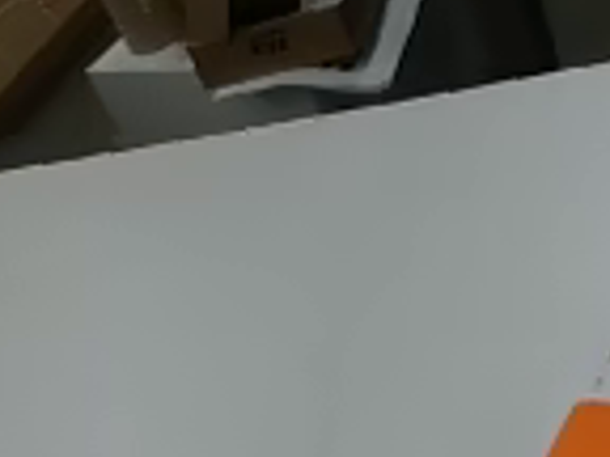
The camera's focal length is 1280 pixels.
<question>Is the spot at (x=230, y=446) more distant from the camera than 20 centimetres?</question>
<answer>Yes.</answer>
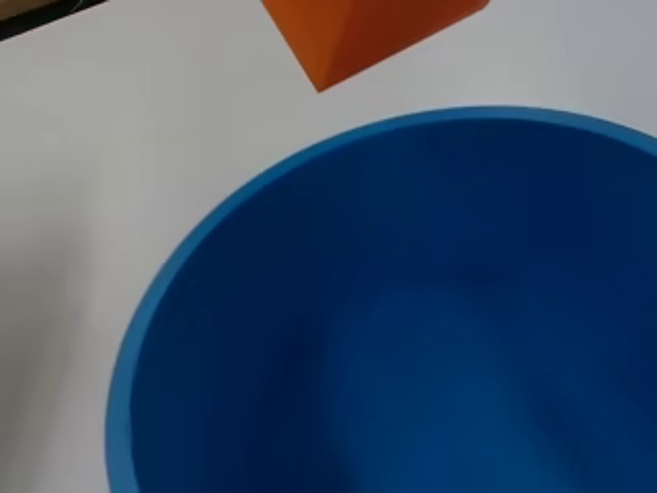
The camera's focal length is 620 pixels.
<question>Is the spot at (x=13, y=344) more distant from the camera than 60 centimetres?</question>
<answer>No.</answer>
